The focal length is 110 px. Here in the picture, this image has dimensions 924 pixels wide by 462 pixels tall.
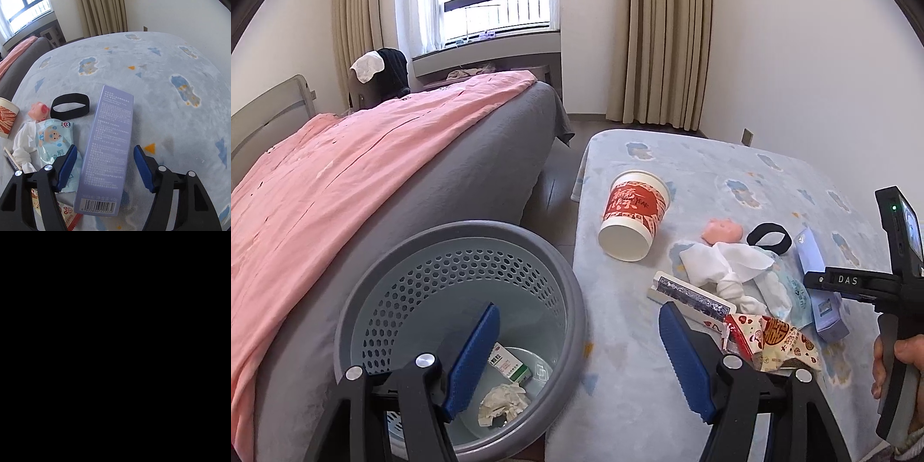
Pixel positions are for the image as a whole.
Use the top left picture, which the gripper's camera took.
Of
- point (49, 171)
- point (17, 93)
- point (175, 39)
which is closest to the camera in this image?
point (49, 171)

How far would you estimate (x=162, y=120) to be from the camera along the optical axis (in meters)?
0.155

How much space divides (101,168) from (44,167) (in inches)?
2.08

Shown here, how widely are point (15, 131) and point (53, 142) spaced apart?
0.149 meters

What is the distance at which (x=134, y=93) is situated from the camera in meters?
0.186

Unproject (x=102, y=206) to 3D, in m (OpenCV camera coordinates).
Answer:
(-0.010, 0.085, 0.075)

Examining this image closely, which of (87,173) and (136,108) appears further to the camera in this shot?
(136,108)

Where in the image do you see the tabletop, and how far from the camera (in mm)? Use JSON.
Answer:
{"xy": [167, 99], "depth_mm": 174}

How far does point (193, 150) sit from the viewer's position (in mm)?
125

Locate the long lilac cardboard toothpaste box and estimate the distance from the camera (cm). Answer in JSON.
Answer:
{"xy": [107, 147], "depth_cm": 10.8}

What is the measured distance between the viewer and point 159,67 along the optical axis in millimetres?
223

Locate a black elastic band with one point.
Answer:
[70, 106]

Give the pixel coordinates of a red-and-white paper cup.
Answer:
(4, 118)

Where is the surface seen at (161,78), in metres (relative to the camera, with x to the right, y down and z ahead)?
(0.095, -0.075, 0.202)

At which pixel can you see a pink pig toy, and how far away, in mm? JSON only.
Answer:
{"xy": [39, 110], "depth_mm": 153}

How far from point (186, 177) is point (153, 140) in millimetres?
81

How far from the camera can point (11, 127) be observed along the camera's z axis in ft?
0.570

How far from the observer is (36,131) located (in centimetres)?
12.6

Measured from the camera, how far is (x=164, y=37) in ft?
1.120

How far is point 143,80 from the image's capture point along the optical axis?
20.2 centimetres

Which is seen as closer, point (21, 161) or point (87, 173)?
point (87, 173)

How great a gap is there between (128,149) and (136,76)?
150 mm
